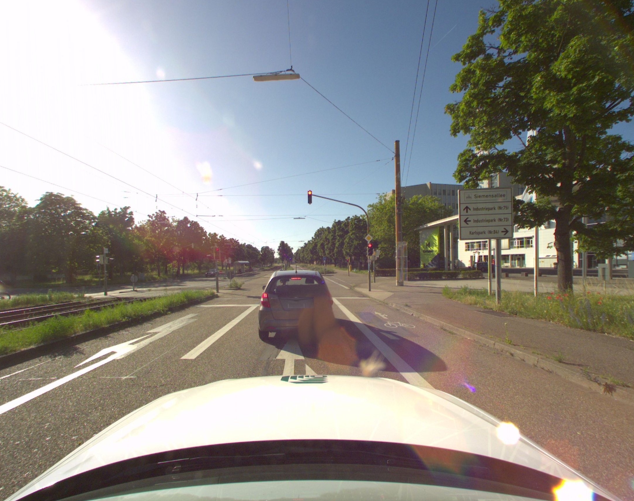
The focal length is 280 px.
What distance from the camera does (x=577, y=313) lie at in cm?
724

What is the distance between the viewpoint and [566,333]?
6230mm

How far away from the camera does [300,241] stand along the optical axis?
74612 mm

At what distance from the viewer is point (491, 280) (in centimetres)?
2973

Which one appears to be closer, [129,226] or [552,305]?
[552,305]

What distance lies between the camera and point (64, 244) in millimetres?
33973

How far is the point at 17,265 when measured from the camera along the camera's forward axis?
3320 cm

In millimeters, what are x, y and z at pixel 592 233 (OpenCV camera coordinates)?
(10257, -596, 11312)

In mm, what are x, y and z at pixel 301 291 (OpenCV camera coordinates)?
(-405, 1041, 7238)

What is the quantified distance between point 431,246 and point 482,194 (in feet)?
141

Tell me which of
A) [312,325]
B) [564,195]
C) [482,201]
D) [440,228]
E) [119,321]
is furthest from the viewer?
[440,228]

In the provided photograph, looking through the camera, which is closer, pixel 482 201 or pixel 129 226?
pixel 482 201

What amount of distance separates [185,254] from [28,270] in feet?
101

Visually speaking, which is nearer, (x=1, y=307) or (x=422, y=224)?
(x=1, y=307)

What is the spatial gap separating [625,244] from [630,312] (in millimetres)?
6140

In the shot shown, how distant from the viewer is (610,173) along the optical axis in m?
9.80

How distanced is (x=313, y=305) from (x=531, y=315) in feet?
22.2

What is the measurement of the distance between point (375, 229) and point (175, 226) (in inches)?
1854

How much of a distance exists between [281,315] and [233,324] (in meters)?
2.57

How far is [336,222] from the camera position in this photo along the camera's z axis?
261 ft

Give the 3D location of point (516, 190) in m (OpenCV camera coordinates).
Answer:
(6.88, -2.03, 10.39)

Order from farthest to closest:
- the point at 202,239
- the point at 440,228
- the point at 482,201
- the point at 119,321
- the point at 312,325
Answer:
the point at 202,239
the point at 440,228
the point at 482,201
the point at 119,321
the point at 312,325

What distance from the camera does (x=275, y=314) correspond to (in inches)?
225
